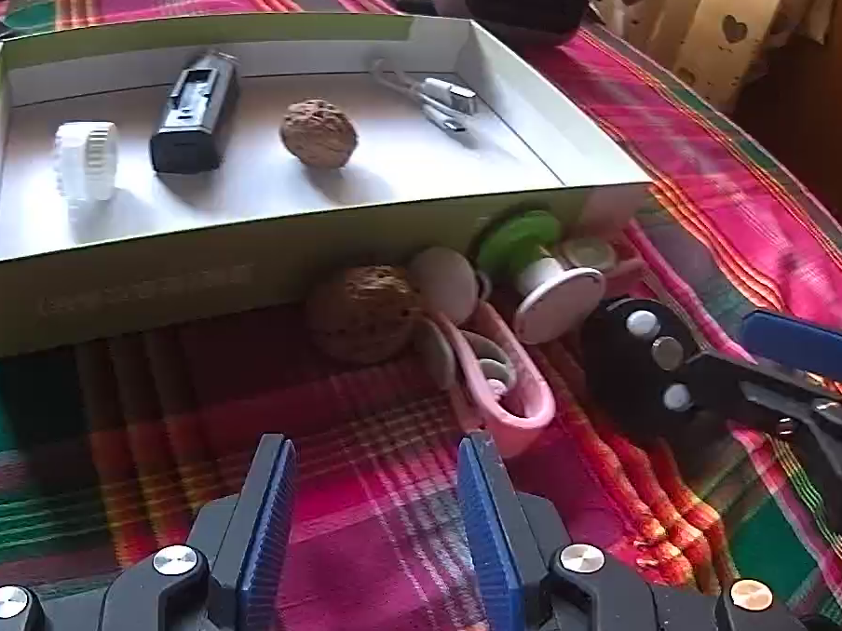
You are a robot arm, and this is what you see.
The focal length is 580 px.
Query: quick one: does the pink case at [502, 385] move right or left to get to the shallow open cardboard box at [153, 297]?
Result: left
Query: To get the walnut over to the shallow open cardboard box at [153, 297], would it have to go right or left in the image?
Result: left
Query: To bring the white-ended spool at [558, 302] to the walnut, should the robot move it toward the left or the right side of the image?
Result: left
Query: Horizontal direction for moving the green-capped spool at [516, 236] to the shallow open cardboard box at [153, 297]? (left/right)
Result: left
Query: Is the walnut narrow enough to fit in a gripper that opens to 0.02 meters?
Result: no
